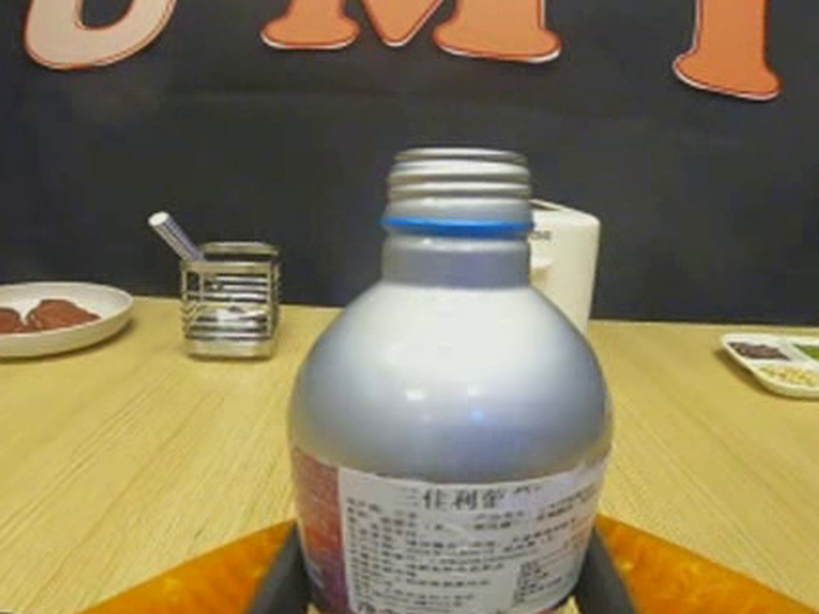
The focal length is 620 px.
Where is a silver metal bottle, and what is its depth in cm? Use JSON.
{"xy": [449, 441], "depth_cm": 9.8}
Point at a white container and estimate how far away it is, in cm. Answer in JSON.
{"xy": [567, 261], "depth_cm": 48.2}
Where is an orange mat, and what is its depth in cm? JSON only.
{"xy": [179, 607], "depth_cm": 9.9}
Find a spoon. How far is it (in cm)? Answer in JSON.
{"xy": [175, 236], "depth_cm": 45.2}
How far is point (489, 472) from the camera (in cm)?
9.9
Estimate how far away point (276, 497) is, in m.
0.304
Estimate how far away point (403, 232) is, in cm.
11.0
